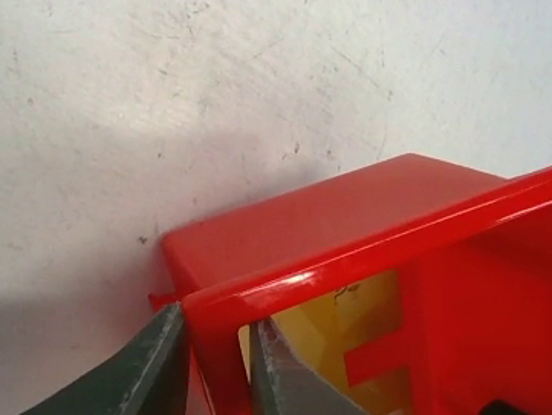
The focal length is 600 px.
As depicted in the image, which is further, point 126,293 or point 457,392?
point 457,392

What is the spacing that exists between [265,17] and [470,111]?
197 mm

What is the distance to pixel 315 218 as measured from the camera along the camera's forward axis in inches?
7.22

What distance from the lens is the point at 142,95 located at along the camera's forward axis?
0.627ft

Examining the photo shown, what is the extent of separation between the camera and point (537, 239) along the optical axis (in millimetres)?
184

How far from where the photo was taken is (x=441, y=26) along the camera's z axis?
1.118 feet

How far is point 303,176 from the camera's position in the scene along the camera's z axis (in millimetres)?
261

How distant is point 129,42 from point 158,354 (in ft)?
0.367

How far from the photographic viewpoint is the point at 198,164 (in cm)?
21.3

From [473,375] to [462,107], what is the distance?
0.198 metres

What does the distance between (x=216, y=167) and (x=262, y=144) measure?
2.6 centimetres

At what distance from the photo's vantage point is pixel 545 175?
165 mm

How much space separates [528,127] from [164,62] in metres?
0.355

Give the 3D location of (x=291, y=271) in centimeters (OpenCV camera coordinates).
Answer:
(0.3, 1.5, 13.6)

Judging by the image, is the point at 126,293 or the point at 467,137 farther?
the point at 467,137

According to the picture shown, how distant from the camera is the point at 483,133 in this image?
40.6 centimetres

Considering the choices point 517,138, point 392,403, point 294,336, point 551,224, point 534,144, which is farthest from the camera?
point 534,144

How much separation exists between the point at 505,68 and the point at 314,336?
0.278 m

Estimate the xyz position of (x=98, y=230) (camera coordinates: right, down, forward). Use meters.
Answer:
(-0.055, 0.007, 0.183)

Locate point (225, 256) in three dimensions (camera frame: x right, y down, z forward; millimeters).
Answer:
(-14, 14, 170)

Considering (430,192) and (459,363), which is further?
(459,363)

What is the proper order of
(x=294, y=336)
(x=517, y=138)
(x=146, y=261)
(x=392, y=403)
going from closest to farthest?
(x=146, y=261)
(x=294, y=336)
(x=392, y=403)
(x=517, y=138)

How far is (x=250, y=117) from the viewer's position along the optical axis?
0.231 meters
